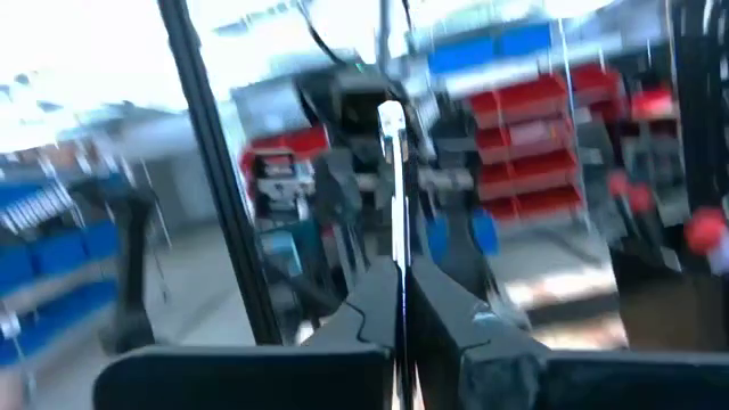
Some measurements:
depth of the point at column 701, row 262: 22 centimetres
depth difference (the point at column 169, row 318 farther than the point at column 75, row 391): 100 centimetres
the point at column 385, row 311 camera range: 7 centimetres
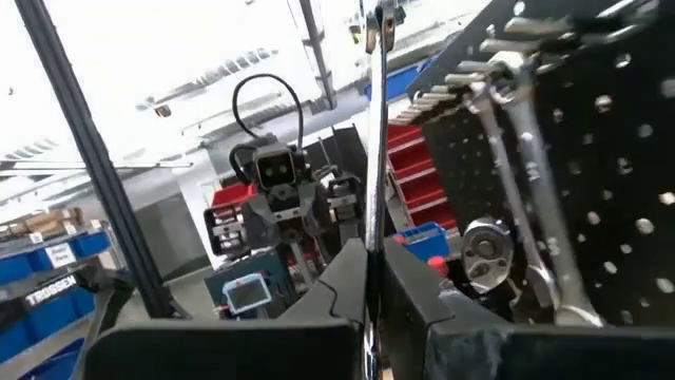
depth of the point at column 133, row 94: 366 centimetres
the point at column 52, row 110 camera range: 343 centimetres
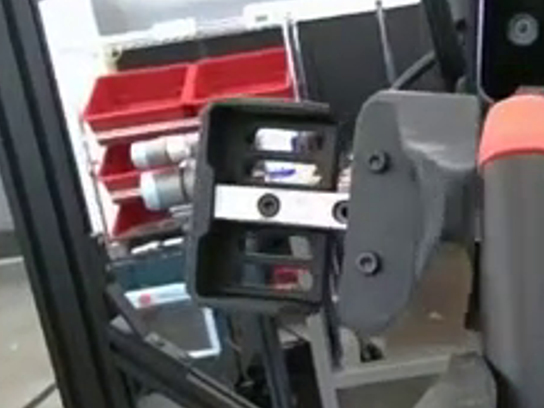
depth of the point at column 208, row 328: 237 centimetres
the black handle at column 526, row 354 camera range: 10 centimetres
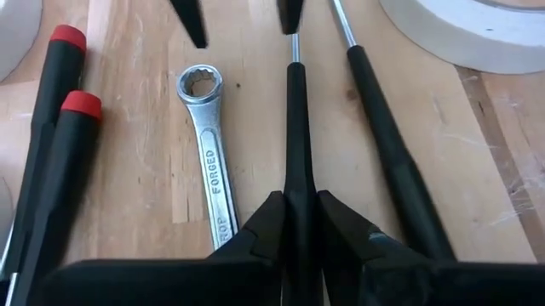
depth of the point at column 106, row 144: 10 centimetres
the point at column 73, row 105 camera range: 10 centimetres
